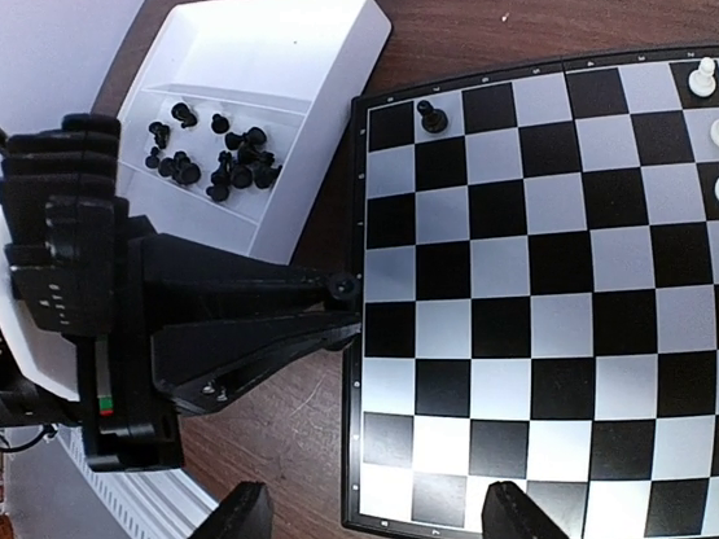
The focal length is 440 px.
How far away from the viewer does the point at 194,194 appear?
366 millimetres

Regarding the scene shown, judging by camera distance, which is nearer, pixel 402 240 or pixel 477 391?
pixel 477 391

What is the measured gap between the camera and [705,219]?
169 mm

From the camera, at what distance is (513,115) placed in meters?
0.23

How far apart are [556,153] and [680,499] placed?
0.19 m

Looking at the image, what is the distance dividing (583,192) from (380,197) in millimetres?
118

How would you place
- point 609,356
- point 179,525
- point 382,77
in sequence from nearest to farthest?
point 609,356 → point 382,77 → point 179,525

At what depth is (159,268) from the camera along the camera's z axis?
0.14m

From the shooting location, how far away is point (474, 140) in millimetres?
238

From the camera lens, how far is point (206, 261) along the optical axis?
0.15 m

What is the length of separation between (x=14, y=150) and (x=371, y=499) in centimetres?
24.1

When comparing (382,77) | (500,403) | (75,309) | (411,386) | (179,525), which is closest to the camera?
(75,309)

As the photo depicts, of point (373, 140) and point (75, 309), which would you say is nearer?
point (75, 309)

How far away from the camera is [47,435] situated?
1.549 feet

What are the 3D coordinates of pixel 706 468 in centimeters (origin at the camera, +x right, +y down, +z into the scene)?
(16.6, 9.5, 14.9)

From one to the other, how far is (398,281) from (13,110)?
633 millimetres

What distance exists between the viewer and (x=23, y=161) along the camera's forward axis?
0.06 meters

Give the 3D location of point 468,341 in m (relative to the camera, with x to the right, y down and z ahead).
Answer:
(0.056, 0.037, 0.222)

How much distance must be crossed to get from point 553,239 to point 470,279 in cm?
4.9

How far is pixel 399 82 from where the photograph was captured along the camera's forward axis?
0.949 feet

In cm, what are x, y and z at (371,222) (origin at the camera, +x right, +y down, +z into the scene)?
(0.7, -2.8, 26.2)

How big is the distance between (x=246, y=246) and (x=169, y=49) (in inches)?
10.62

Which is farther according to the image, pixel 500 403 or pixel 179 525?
pixel 179 525
